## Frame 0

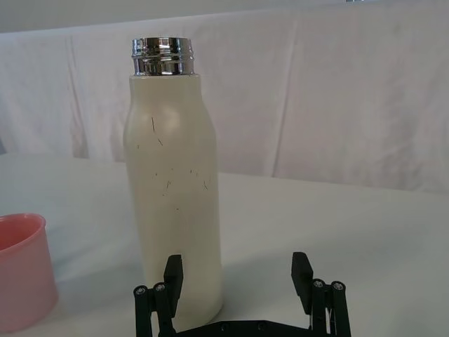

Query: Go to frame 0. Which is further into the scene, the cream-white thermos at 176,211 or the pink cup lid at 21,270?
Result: the pink cup lid
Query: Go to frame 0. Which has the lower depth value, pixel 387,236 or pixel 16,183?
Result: pixel 387,236
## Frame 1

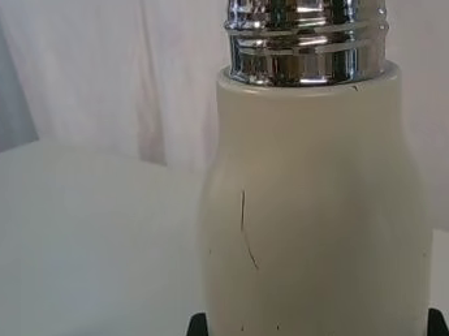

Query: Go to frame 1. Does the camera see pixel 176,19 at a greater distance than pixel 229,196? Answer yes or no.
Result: yes
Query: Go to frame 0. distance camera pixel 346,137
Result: 52.7 cm
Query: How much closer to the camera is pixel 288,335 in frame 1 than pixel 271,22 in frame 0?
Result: 37.2 cm
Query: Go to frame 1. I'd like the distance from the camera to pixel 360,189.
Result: 11.5 cm
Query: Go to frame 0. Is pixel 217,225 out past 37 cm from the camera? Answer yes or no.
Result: no
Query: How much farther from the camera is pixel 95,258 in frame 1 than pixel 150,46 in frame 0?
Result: 33.4 cm
